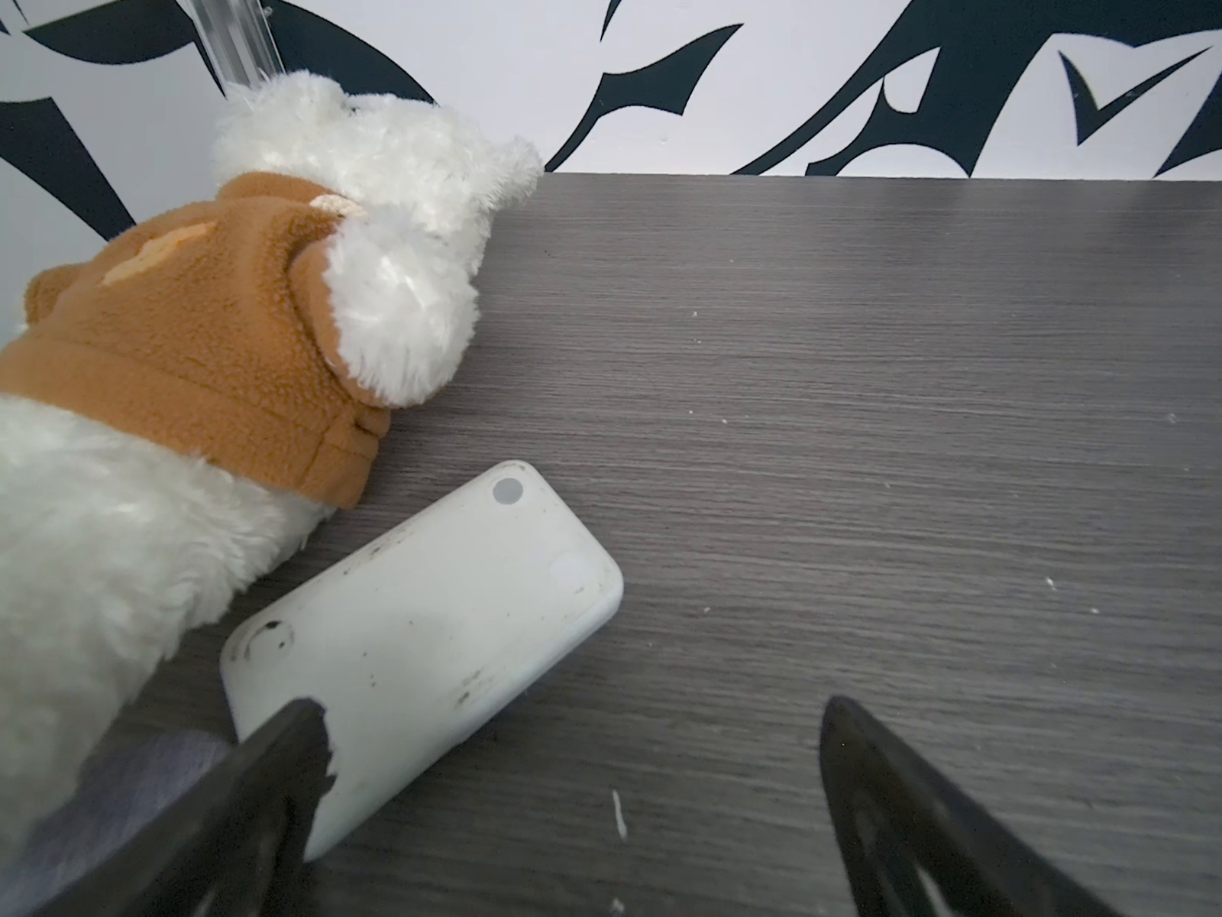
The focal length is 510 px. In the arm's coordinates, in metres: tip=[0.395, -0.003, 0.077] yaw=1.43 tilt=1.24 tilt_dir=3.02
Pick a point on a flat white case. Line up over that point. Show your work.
Flat white case: pixel (423, 620)
Spot straight below the gripper: (569, 808)
Gap right in the picture ≈ -0.041 m
Gap up in the picture ≈ 0.040 m
Picture right, in the arm's axes = (cos(yaw), sin(yaw)) = (cos(1.43), sin(1.43)) = (0.140, 0.990)
Picture up, in the arm's axes = (-sin(yaw), cos(yaw)) = (-0.990, 0.140)
Move = gap right × picture right + gap up × picture up = -0.041 × (0.140, 0.990) + 0.040 × (-0.990, 0.140) = (-0.045, -0.035) m
New position = tip + move = (0.395, -0.003) + (-0.045, -0.035) = (0.350, -0.038) m
Length of the move = √((-0.045)² + (-0.035)²) = 0.057 m
Lined up before moving (within 0.02 m)? 0.057 ≥ 0.02, so no
